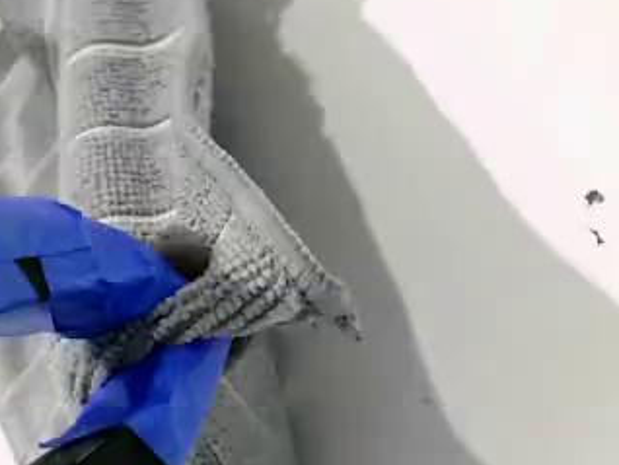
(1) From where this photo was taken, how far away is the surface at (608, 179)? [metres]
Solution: approx. 0.199 metres
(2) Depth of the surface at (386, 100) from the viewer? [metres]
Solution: approx. 0.243 metres
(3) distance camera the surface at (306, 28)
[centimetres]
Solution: approx. 26.4 centimetres
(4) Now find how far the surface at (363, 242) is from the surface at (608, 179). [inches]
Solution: approx. 2.8 inches
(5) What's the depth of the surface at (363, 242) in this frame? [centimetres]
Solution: approx. 24.7 centimetres
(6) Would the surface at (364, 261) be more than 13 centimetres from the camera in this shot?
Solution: yes
